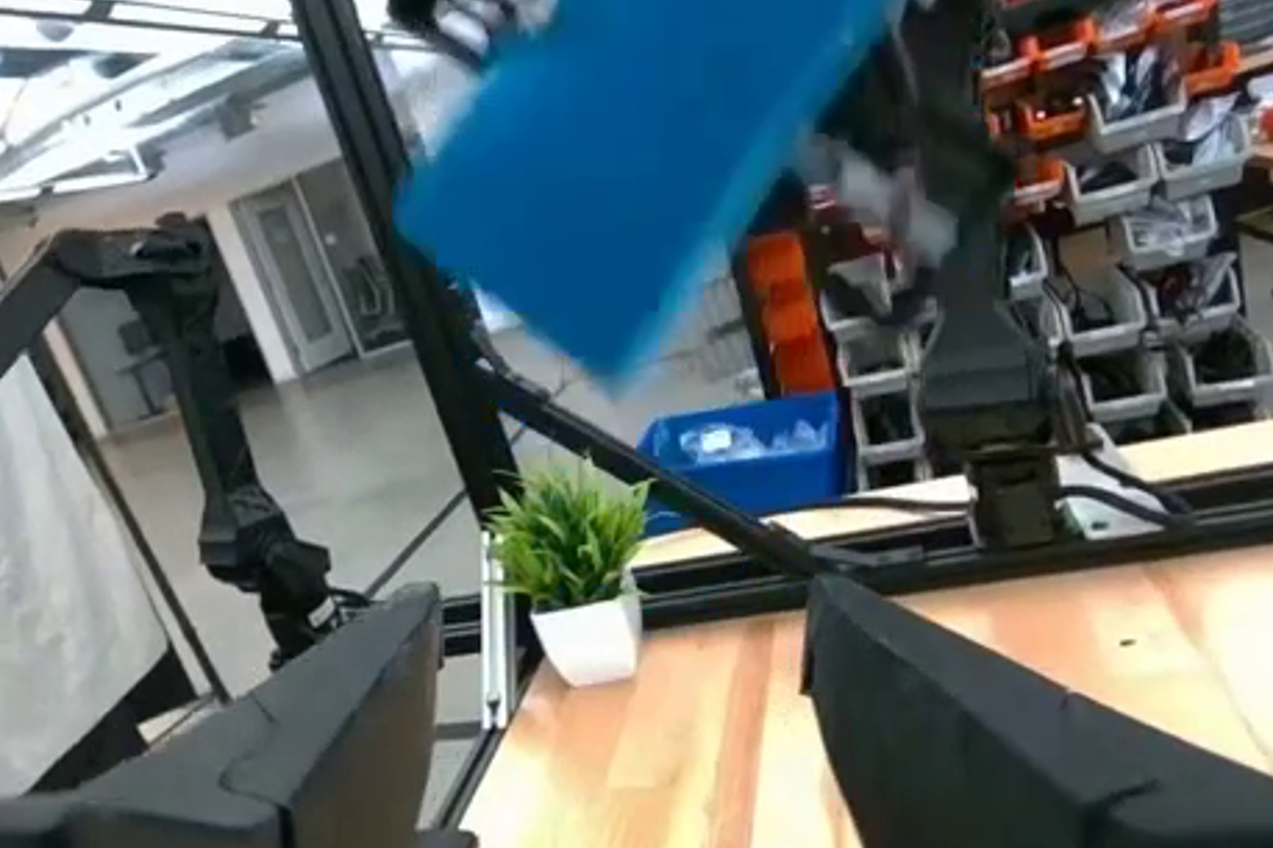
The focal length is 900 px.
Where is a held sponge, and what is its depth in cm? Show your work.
Pixel: (665, 123)
Edge pixels: (553, 23), (774, 177)
Span in pixels = sqrt((774 - 553)**2 + (177 - 23)**2) = 269 px
True span ~ 5.1 cm
Distance = focal length * true span / span in pixels = 900 * 5.1 / 269 = 17.1 cm
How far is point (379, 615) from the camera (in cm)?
9.3
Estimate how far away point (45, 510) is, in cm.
236.0
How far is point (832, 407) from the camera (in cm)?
238.6
